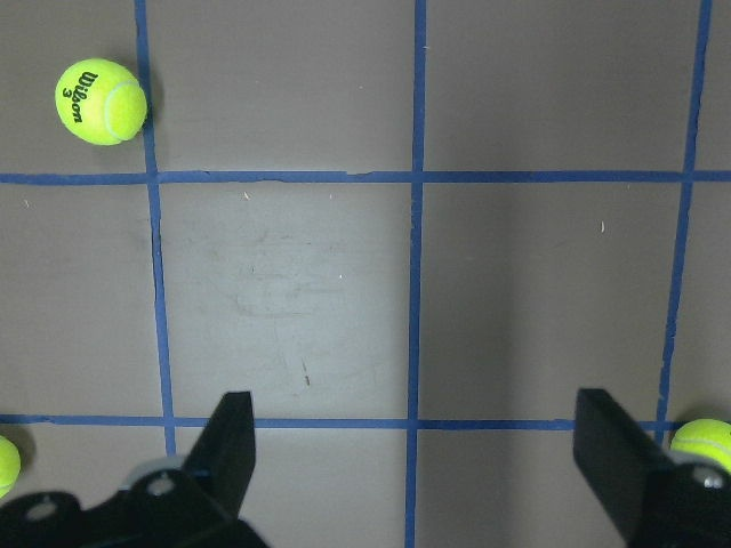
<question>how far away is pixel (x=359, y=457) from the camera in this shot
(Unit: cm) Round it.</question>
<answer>53 centimetres, roughly.</answer>
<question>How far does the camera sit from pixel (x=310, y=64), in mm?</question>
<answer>461 millimetres from the camera.</answer>
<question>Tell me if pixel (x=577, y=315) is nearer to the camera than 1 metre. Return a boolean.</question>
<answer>true</answer>
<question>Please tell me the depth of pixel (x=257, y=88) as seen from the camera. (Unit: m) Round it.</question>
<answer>It's roughly 0.46 metres from the lens.</answer>
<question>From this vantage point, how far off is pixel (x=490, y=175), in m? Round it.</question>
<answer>Pixel (x=490, y=175) sits about 0.48 metres away.</answer>
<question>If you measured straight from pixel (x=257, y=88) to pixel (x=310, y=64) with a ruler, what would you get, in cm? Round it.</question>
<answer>My estimate is 5 centimetres.</answer>
